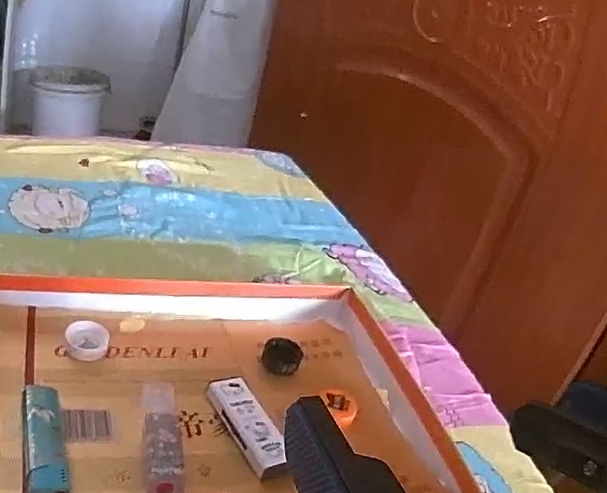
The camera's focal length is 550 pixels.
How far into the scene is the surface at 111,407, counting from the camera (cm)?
Looking through the camera, the surface at 111,407 is about 31.8cm away.

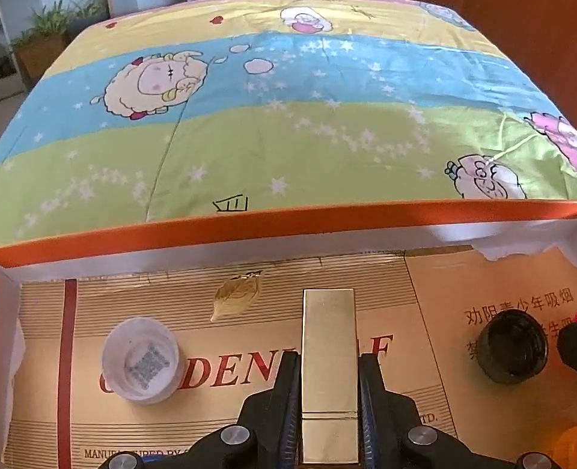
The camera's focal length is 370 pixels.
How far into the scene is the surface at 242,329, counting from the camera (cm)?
Looking through the camera, the surface at 242,329 is about 13.7cm away.

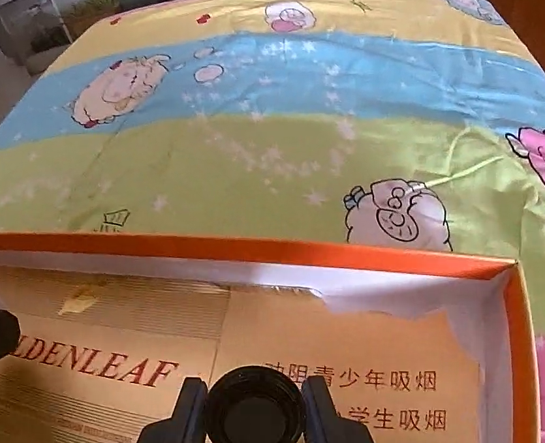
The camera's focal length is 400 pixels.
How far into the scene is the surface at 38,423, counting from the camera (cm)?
Looking through the camera, the surface at 38,423 is about 13.5cm away.

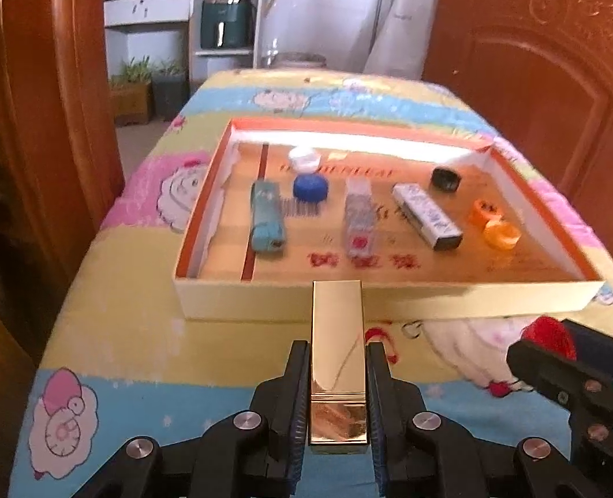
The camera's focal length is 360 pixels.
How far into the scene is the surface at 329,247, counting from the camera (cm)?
Looking through the camera, the surface at 329,247 is about 24.8cm away.

